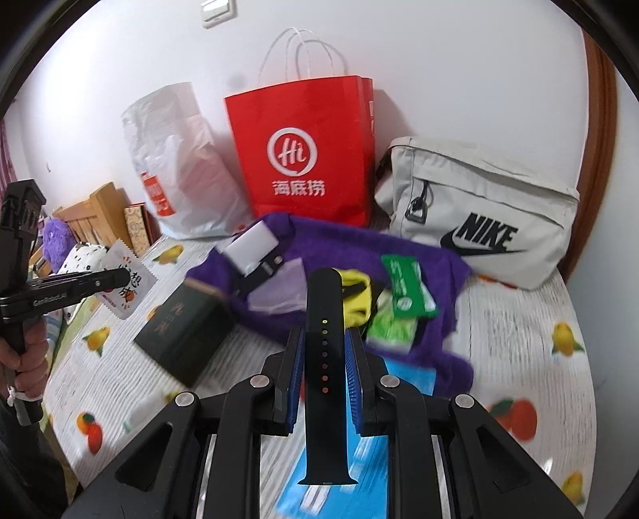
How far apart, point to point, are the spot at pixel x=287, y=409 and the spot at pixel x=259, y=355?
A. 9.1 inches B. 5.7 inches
A.

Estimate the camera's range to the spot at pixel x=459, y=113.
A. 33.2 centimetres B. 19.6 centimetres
A.

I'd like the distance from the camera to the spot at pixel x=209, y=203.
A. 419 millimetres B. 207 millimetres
A.

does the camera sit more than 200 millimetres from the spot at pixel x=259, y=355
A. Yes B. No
A.

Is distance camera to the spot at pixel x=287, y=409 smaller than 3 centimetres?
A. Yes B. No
B.

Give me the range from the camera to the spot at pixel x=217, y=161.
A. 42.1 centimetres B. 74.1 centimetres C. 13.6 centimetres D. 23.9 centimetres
A.

